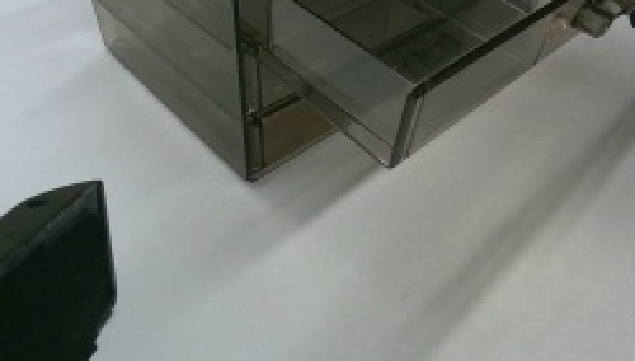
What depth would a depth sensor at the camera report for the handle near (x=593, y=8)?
Roughly 0.213 m
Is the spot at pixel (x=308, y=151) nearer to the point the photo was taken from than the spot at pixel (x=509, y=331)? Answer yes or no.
No
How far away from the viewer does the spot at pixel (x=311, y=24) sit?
Roughly 0.168 m
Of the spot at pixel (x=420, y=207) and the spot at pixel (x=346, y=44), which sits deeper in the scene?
The spot at pixel (x=420, y=207)
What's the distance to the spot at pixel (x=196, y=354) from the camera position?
Roughly 0.197 m
